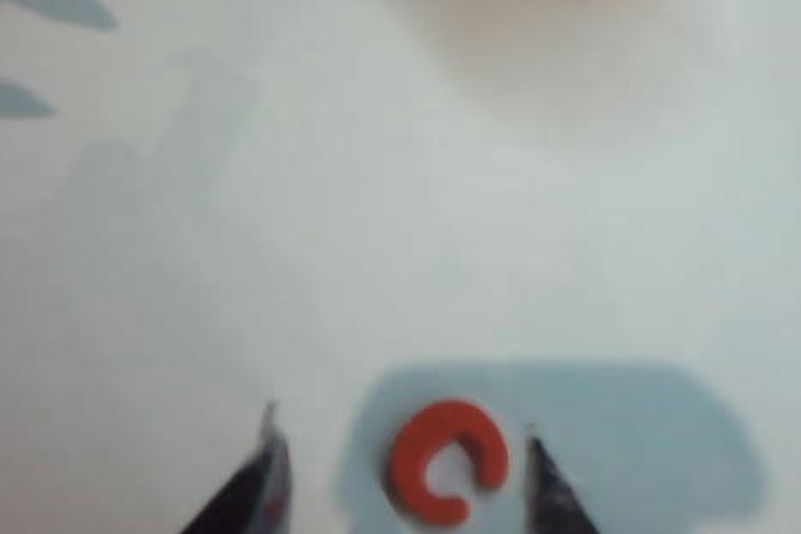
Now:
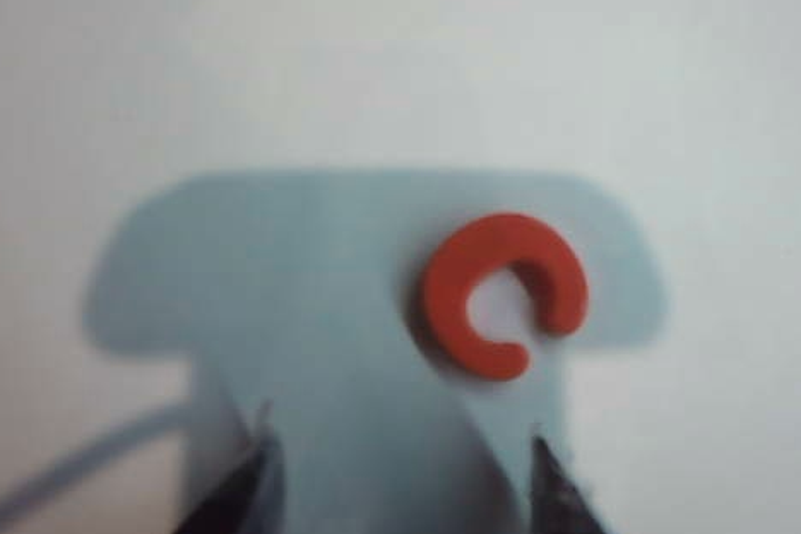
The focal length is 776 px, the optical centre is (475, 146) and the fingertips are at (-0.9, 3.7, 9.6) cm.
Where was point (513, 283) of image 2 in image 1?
[460, 452]
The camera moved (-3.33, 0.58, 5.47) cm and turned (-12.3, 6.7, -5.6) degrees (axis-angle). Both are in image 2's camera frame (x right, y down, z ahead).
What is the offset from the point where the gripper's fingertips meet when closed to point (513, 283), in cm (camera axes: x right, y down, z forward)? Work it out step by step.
Match in image 1: (460, 452)
Lens distortion: small
Corrected for the turn = (460, 452) rotated by (12.3, -6.7, 5.6) degrees = (351, 267)
Disparity in x = 351 − 513 = -162 px
Pixels from centre = 351 − 475 = -124 px
Depth = (focal length × move right − pixels from centre × move ahead) / disparity = (776 × (-3.33) − (-124) × 5.47) / (-162) = (-2584.08 − (-678.28)) / (-162) = -1905.8 / (-162) = 11.8 cm
Right of the camera = (x − centre x) × depth / focal length = (513 − 475) × 11.8 / 776 = 0.6 cm
Down from the camera = (y − centre y) × depth / focal length = (283 − 146) × 11.8 / 776 = 2.1 cm
Offset = (right, down, depth) − fingertips = (0.6, 2.1, 11.8) − (-0.9, 3.7, 9.6) = (1.5, -1.6, 2.2) cm
Is that point where the fingertips would close? no
